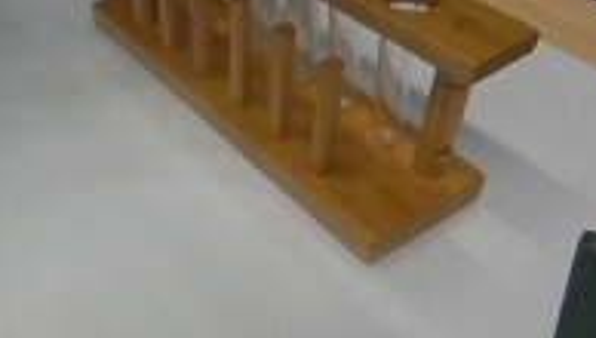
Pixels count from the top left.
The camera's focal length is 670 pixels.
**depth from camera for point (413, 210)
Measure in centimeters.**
29.3 cm, roughly.

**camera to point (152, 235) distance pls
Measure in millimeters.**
291 mm.

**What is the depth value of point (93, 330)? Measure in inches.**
Depth: 9.9 in.

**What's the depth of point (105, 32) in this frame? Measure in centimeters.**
It's roughly 40.3 cm from the lens.

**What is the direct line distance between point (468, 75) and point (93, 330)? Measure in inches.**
Roughly 6.6 in.

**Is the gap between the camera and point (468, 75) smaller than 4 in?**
No

